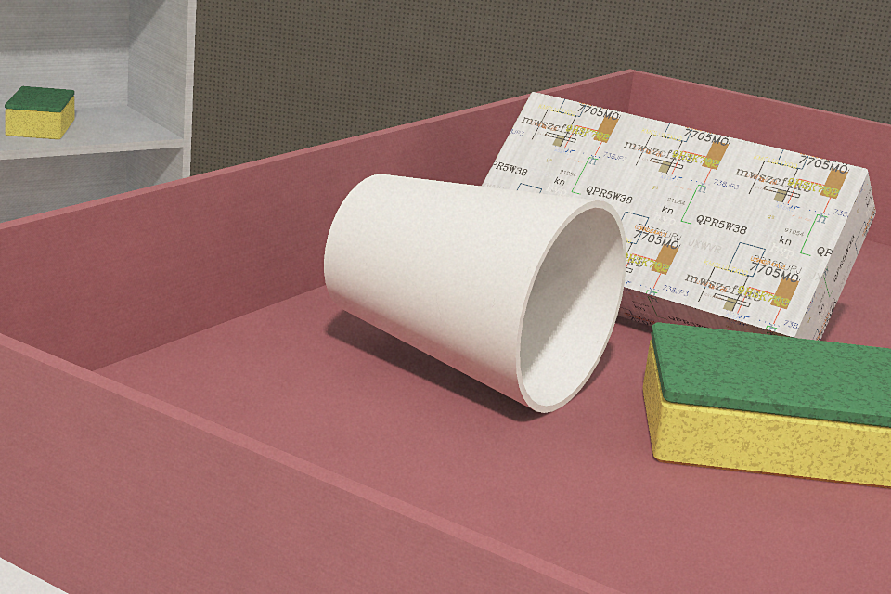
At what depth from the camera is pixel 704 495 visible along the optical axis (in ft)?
1.808

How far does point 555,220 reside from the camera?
0.571 m

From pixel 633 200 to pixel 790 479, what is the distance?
7.35 inches

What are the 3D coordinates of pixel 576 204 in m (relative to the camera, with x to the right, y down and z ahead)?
(0.053, -0.037, 0.581)

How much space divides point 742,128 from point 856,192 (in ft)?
0.864

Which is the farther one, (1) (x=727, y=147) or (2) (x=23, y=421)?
(1) (x=727, y=147)

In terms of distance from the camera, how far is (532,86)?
3.460m

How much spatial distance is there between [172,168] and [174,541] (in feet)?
5.102

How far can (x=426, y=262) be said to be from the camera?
1.936 ft

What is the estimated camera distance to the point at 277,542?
0.394 m

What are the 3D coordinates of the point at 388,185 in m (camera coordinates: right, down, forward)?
(-0.025, -0.048, 0.626)

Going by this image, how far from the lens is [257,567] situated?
15.80 inches

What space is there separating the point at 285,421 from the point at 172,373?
6.3 cm

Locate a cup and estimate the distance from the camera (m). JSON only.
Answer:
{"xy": [481, 278], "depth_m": 0.573}

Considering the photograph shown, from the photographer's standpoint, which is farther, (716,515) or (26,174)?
(26,174)

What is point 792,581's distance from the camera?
0.497 metres

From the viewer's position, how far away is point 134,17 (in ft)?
6.460

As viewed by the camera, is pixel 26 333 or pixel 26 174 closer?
pixel 26 333
